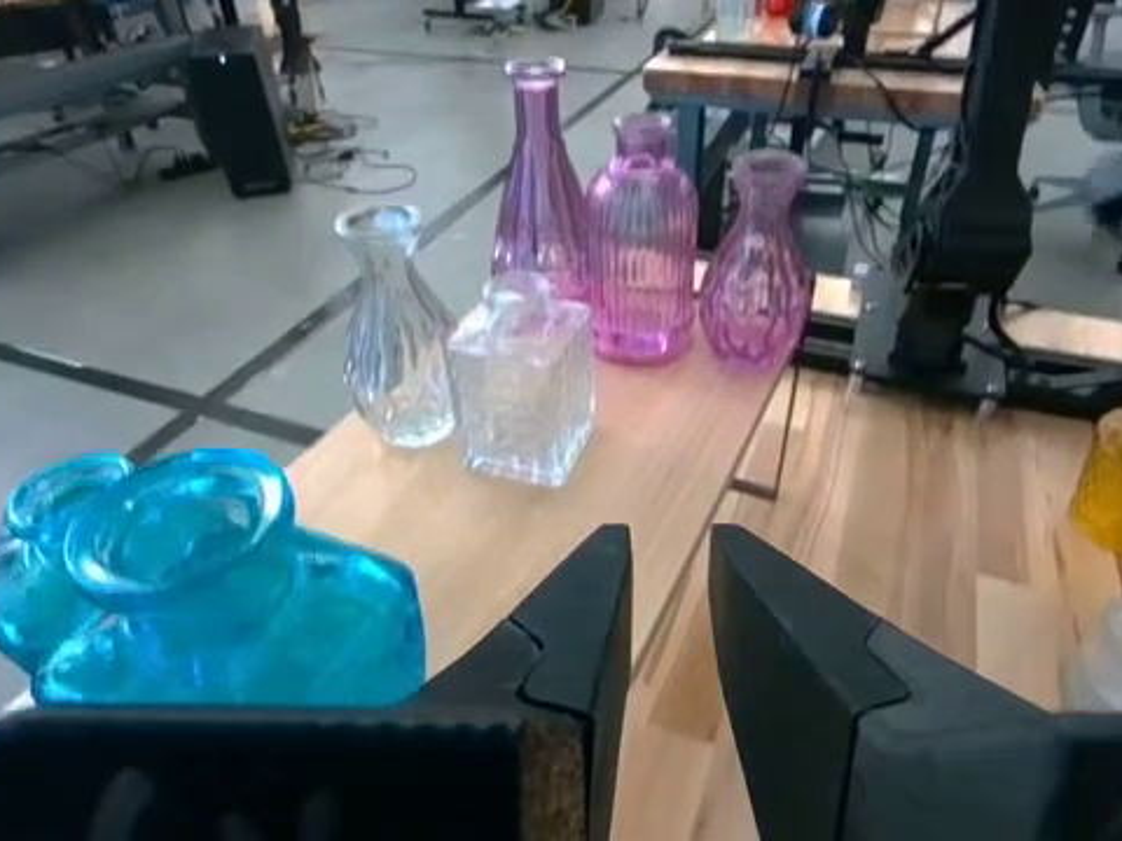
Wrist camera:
Does the ribbed pink vase located at <639, 195> measure wider than 4 centimeters? (yes/no)
Answer:
Yes
Given the location of the tall pink vase located at <758, 279>, what camera-frame translation (left/right, up/down, forward/back) would bring the ribbed pink vase located at <639, 195> to it?
Answer:
Right by 6.2 centimeters, down by 4.0 centimeters and forward by 1.4 centimeters
